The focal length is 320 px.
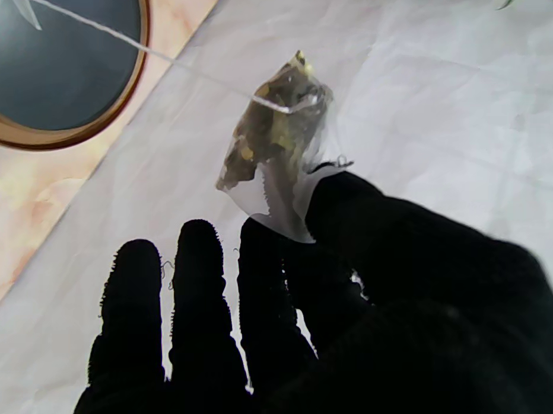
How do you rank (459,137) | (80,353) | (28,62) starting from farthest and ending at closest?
(459,137) → (80,353) → (28,62)

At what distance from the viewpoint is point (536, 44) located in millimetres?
415

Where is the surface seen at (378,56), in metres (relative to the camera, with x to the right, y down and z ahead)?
(0.134, -0.199, 0.428)

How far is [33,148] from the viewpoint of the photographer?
0.419 feet

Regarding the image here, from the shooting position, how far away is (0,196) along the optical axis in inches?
11.66

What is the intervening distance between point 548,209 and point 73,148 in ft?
1.647

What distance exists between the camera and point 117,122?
0.393 meters

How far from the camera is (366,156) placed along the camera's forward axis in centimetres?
36.9

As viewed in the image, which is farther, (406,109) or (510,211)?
(406,109)

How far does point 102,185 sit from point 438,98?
1.369ft

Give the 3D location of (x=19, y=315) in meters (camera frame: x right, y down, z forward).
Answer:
(-0.262, 0.111, 0.320)

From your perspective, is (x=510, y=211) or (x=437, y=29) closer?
(x=510, y=211)

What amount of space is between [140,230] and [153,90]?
21.2 centimetres

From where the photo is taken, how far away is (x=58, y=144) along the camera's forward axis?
5.35 inches

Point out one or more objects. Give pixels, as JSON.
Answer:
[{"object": "tea bag", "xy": [275, 134]}]

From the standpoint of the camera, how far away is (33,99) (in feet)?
0.377

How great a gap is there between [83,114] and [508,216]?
375 mm

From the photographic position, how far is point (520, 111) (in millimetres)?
380
